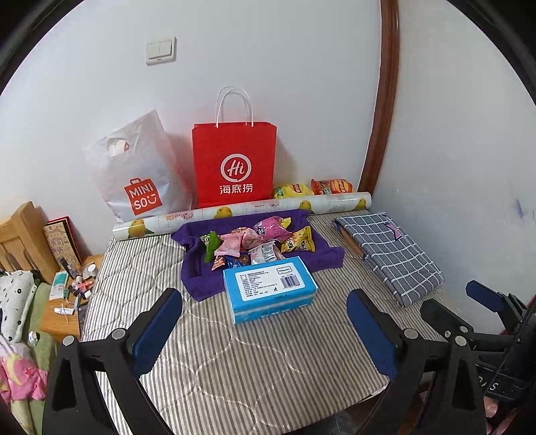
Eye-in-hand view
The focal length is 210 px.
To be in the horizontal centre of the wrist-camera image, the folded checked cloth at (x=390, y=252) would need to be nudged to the left.
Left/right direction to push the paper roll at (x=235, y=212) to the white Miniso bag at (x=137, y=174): left.
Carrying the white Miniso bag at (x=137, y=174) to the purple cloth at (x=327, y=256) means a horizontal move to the right in the frame.
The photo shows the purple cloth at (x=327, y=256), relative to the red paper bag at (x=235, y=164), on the right.
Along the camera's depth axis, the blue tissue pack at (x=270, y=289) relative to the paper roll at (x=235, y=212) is closer.
